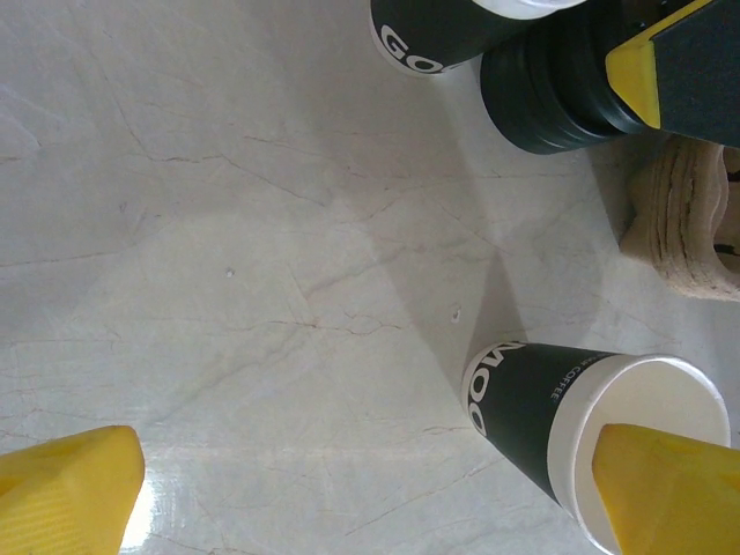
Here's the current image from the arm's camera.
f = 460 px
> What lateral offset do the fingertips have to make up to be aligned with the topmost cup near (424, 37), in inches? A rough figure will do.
Right 1 in
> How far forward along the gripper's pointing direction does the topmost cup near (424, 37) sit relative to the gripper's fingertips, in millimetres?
Approximately 178 mm
